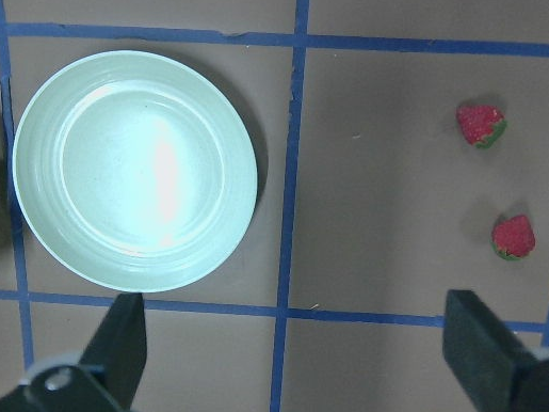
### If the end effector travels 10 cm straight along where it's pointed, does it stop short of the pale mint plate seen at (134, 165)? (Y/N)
Y

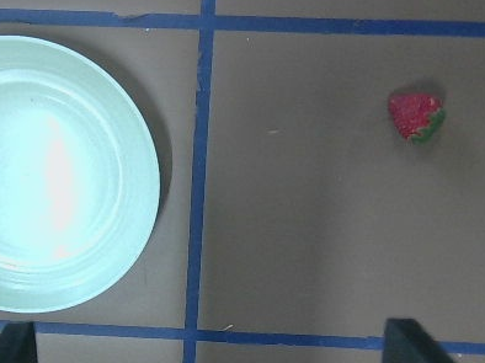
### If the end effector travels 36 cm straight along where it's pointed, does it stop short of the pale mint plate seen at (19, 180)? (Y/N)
N

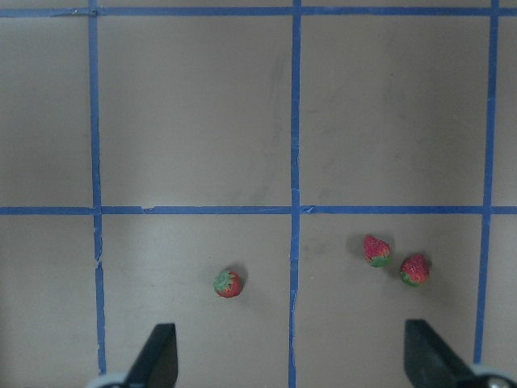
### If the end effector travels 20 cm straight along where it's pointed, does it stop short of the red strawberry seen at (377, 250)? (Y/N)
Y

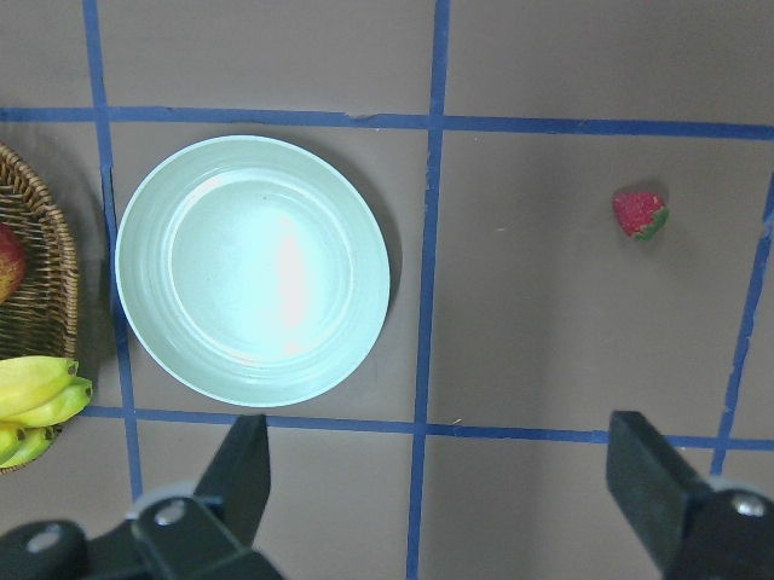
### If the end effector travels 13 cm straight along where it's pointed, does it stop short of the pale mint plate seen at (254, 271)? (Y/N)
Y

